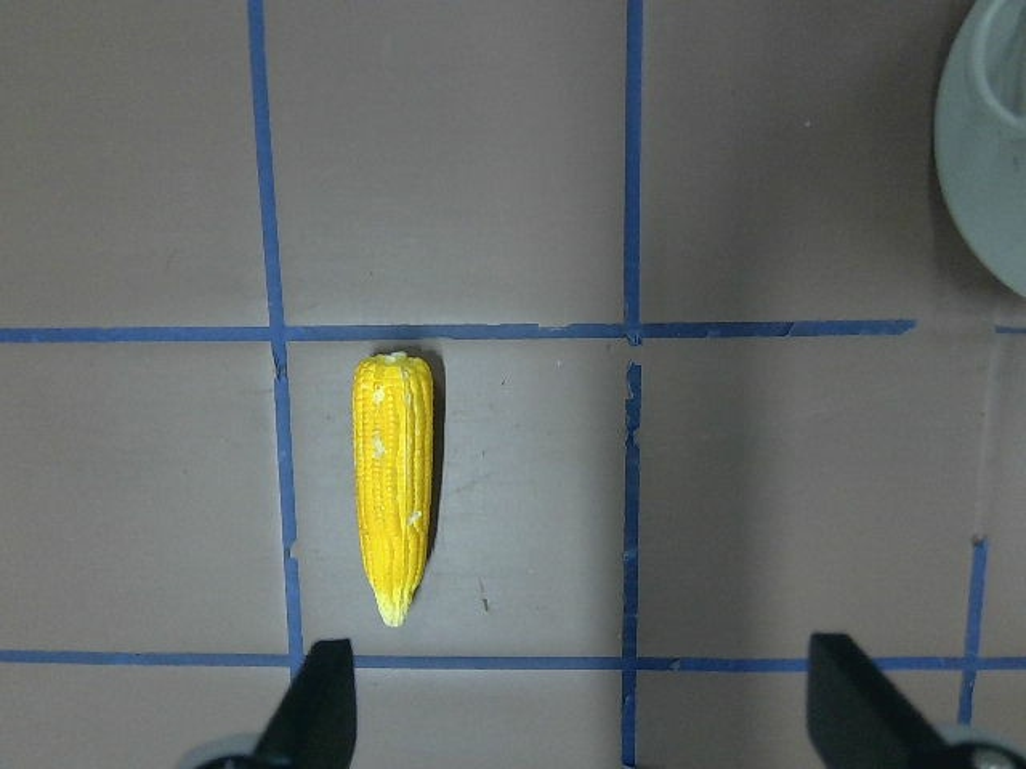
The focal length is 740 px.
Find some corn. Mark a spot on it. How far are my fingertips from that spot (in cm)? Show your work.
Where the fingertips would meet: pixel (575, 653), depth ≈ 16.0 cm
Corn: pixel (393, 396), depth ≈ 46.6 cm
Ahead = object depth − fingertip depth = 46.6 − 16.0 = 30.6 cm
Right of the fingertips ≈ -9.0 cm
Down from the fingertips ≈ -5.2 cm
Straight-line distance = √(ahead² + right² + down²) = √(30.6² + (-9.0)² + (-5.2)²) = 32.3 cm
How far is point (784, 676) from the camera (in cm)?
53.6
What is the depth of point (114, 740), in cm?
56.4
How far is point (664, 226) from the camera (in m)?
0.488
